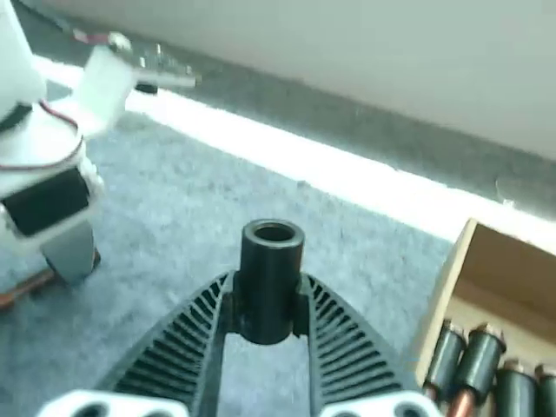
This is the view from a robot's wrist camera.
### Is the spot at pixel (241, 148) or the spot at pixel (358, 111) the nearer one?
spot at pixel (241, 148)

